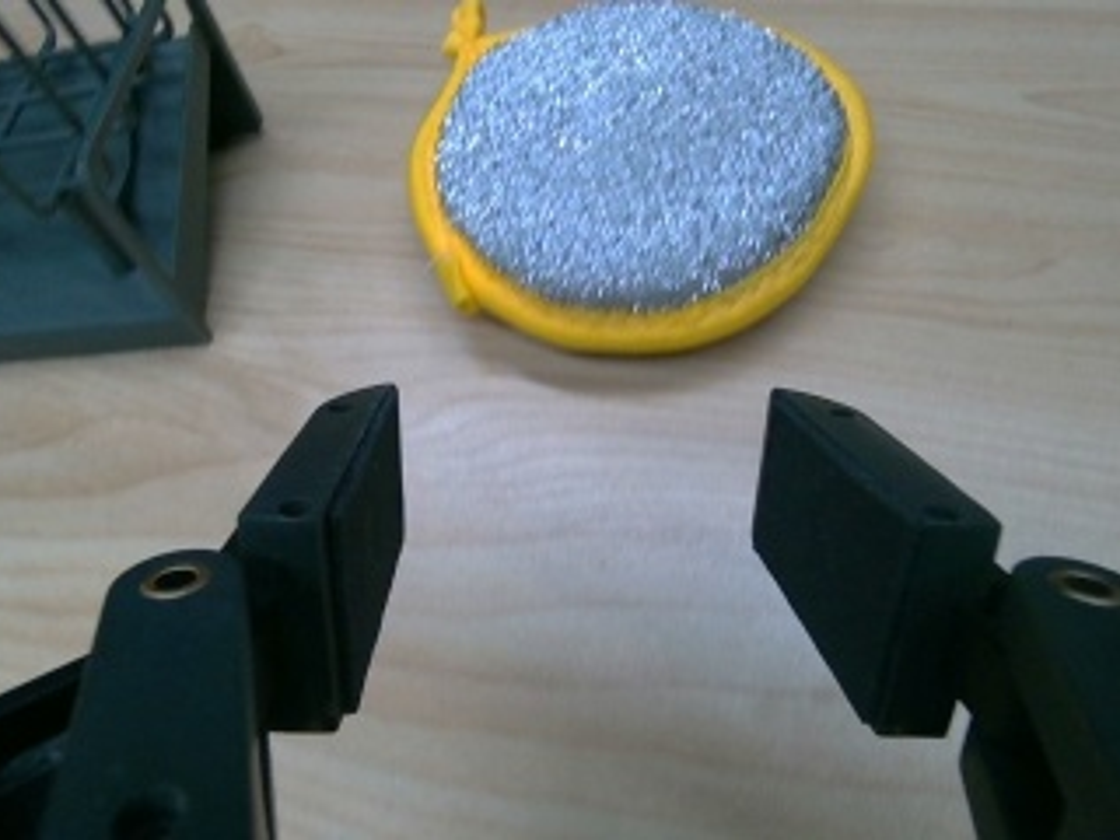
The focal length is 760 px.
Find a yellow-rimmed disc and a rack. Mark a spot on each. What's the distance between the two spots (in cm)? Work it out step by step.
Yellow-rimmed disc: at (642, 148), depth: about 18.4 cm
Rack: at (5, 131), depth: about 21.2 cm
Gap in the image plane: about 17.5 cm
Depth gap = 21.2 - 18.4 = 2.8 cm
Straight-line distance = sqrt(gap in the image plane^2 + depth gap^2) = sqrt(17.5^2 + 2.8^2) = 17.7 cm
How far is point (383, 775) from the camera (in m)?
0.151
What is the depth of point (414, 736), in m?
0.153
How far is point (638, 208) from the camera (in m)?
0.176
